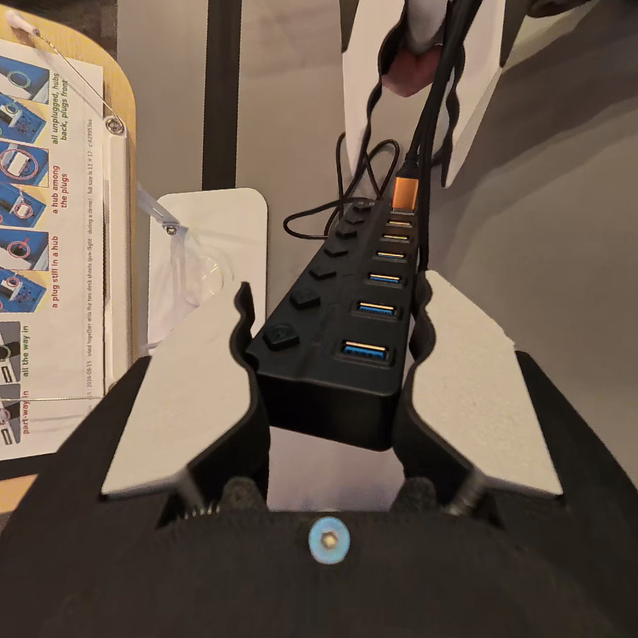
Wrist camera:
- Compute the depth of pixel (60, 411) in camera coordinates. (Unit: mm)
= 246
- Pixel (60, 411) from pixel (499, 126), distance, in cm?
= 45.4
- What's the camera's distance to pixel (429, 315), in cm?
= 10.0
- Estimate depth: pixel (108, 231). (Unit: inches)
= 9.9
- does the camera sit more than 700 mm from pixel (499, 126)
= No
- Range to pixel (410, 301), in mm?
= 115
